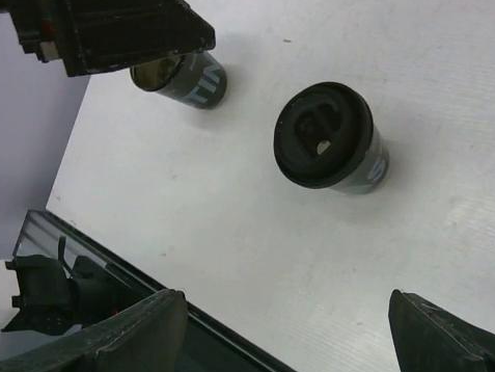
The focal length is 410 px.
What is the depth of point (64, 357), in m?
0.078
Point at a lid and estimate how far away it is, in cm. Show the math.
Position in the image: (324, 129)
Endpoints: (284, 173), (360, 96)
Size in the image = sqrt((360 - 284)**2 + (173 - 96)**2) = 108 px
Actual size ~ 8.5 cm
Distance from the camera = focal length * actual size / size in the image = 410 * 8.5 / 108 = 32.3 cm
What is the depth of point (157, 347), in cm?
11.4
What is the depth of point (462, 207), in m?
0.364
